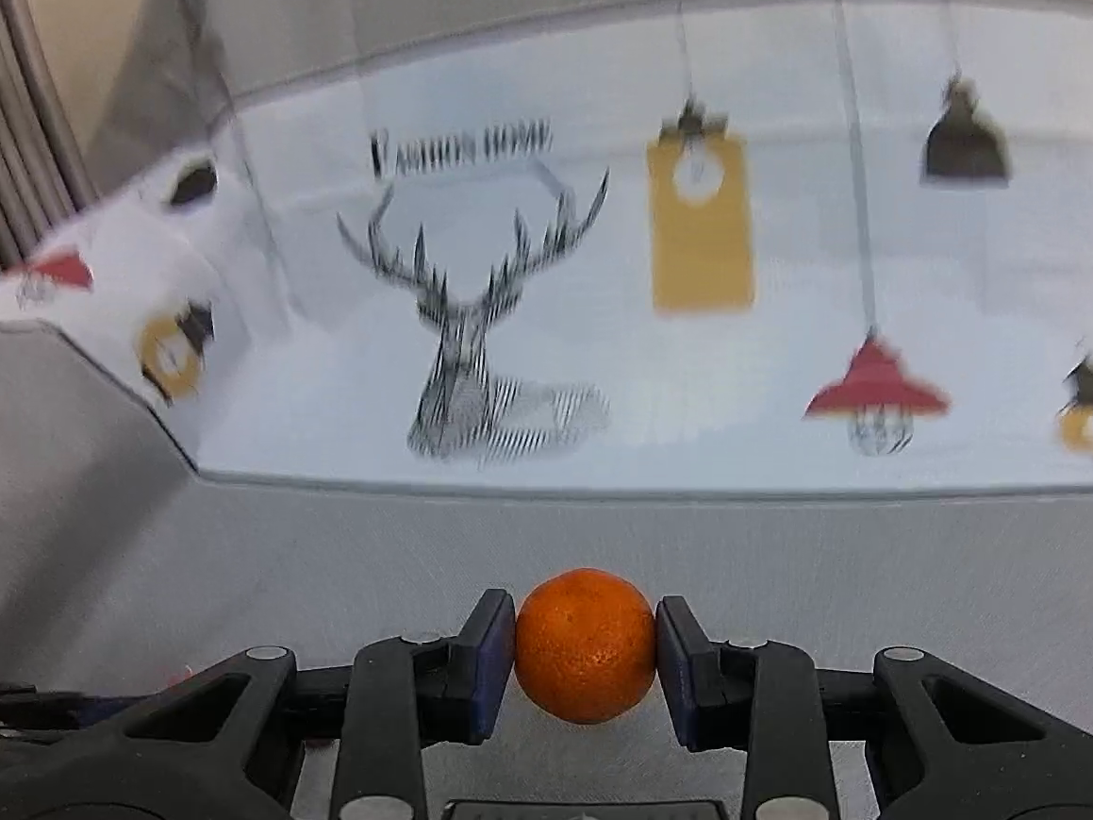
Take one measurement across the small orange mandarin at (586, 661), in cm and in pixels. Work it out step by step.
Physical size: about 3.3 cm
Endpoints: (586, 568), (586, 725)
Size in pixels = 725 - 568 = 157 px
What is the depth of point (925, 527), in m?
0.310
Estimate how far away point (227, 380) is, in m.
0.464
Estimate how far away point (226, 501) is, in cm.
41.1
